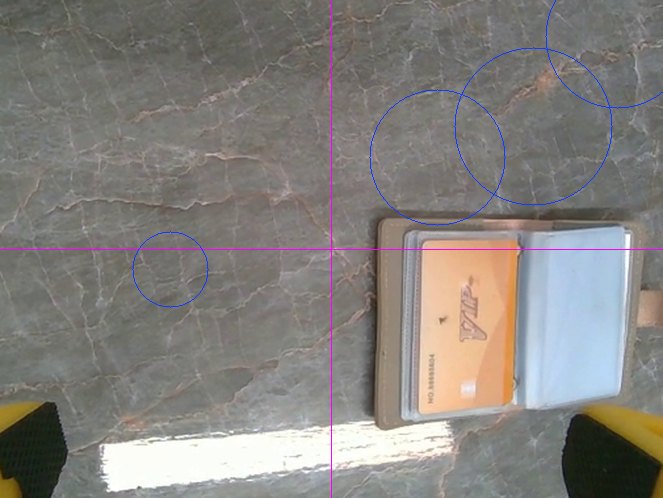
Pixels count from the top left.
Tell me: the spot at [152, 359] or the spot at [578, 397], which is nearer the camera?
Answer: The spot at [152, 359].
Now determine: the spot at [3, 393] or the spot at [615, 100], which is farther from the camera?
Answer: The spot at [615, 100].
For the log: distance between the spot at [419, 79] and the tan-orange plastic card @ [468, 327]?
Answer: 5.0 inches.
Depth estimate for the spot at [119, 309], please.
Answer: 8.7 inches.
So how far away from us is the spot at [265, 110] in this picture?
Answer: 9.2 inches.
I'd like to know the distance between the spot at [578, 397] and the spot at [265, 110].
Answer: 8.9 inches.
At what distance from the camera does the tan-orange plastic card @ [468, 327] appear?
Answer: 10.3 inches.
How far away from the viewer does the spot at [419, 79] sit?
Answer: 10.1 inches.
